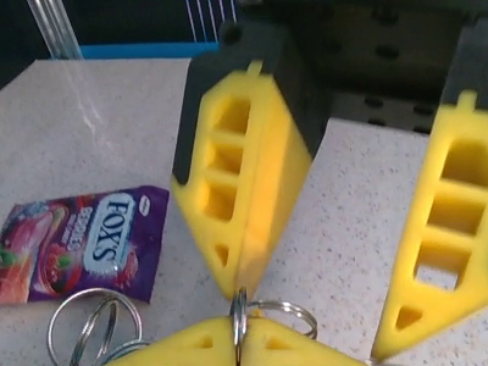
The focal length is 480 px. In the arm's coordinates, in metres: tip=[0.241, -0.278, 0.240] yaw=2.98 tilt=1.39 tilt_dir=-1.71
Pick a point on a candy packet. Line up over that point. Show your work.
Candy packet: at (60, 247)
Where the gripper would land: below the image
Error right in the image ~ -0.188 m
Error up in the image ~ 0.229 m
Image right, in the arm's axes = (cos(yaw), sin(yaw)) = (cos(2.98), sin(2.98)) = (-0.987, 0.161)
Image up, in the arm's axes = (-sin(yaw), cos(yaw)) = (-0.161, -0.987)
Move = error right * image right + error up * image up = -0.188 * (-0.987, 0.161) + 0.229 * (-0.161, -0.987) = (0.149, -0.256) m
Target = tip + move = (0.241, -0.278) + (0.149, -0.256) = (0.390, -0.534) m
Length of the move = sqrt(0.149**2 + (-0.256)**2) = 0.296 m
Already lined up (within 0.02 m)? 0.296 >= 0.02, so no
